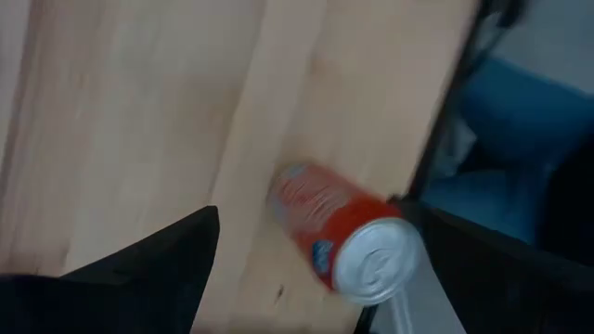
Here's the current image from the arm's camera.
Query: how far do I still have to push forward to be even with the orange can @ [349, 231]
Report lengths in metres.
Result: ~0.049m
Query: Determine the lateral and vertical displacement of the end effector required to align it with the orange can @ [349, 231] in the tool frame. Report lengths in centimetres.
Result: 1.8cm right / 3.4cm down
